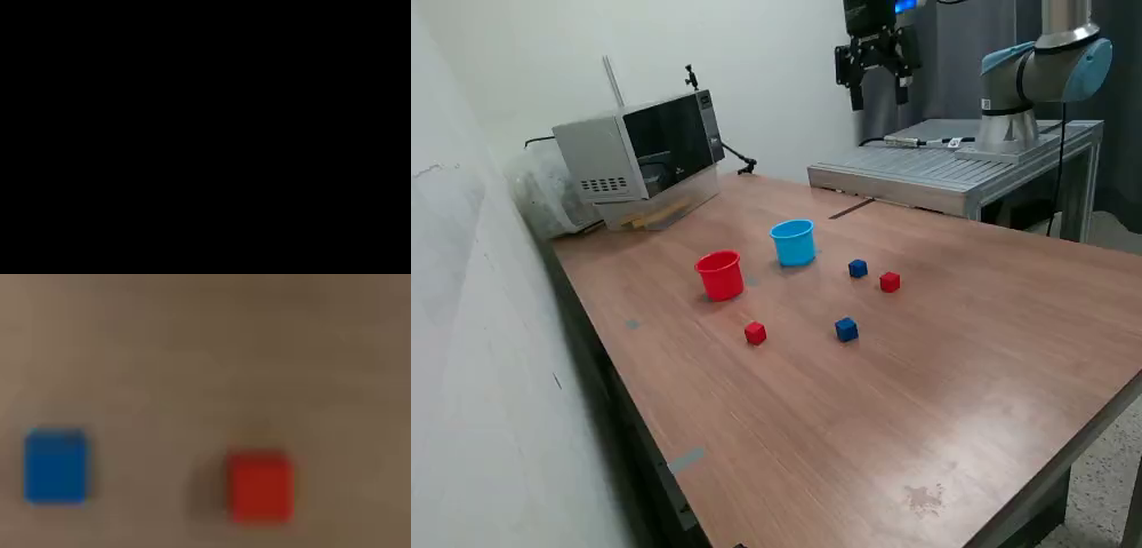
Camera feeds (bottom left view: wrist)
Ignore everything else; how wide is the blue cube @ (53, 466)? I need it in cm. around 2.7 cm
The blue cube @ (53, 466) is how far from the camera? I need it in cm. around 42.1 cm
